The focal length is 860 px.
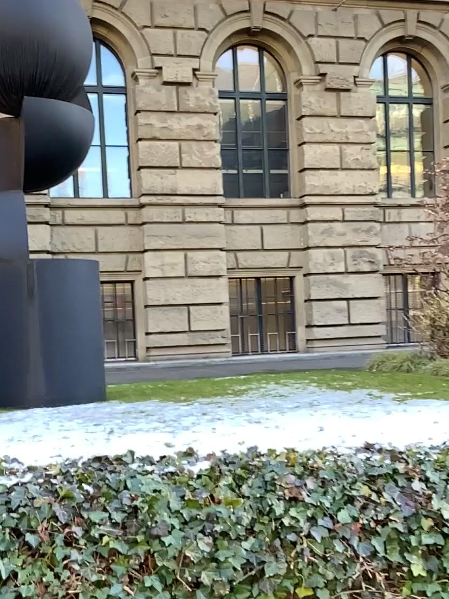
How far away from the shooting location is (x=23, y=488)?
266 cm

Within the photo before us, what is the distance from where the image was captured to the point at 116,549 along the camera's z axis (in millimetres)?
2428

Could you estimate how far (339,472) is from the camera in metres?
2.86

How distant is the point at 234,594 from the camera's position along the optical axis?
2452mm

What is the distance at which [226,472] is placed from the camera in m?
2.77

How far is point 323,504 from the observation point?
2.66 m
